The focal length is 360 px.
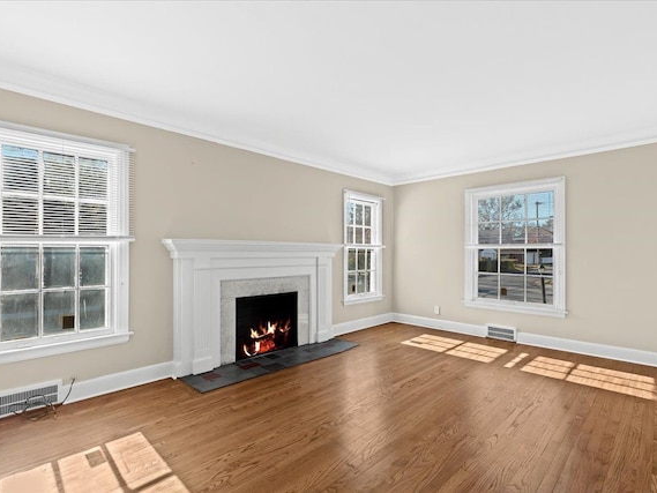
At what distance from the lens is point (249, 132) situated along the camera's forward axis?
418 cm

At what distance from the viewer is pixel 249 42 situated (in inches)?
94.3

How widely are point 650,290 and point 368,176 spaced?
3985 mm

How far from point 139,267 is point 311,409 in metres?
2.11

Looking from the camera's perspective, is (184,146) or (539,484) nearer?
(539,484)

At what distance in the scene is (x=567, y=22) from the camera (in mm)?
2110

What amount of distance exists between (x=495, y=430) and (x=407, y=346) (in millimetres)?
2230

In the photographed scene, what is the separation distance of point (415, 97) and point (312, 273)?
2647 millimetres

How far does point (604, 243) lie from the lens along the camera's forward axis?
4267 millimetres

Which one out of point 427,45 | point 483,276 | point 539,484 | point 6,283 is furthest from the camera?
point 483,276

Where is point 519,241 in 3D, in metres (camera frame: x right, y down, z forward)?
(2.73, -0.07, 5.04)

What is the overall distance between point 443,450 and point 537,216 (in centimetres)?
374

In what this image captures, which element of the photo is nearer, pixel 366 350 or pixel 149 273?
pixel 149 273

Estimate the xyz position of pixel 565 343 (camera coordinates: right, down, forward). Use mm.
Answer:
(3094, 1266, 4580)

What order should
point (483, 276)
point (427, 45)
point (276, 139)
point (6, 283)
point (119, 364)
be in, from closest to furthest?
point (427, 45)
point (6, 283)
point (119, 364)
point (276, 139)
point (483, 276)

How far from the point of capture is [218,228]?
4.12m

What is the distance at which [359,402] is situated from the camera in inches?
123

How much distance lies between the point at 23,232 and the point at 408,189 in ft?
16.9

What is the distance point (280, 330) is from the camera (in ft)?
15.4

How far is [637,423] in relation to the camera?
2673 mm

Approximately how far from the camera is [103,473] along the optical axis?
217cm

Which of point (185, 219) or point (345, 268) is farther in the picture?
point (345, 268)

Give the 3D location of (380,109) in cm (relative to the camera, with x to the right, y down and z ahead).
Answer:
(51, -134, 347)
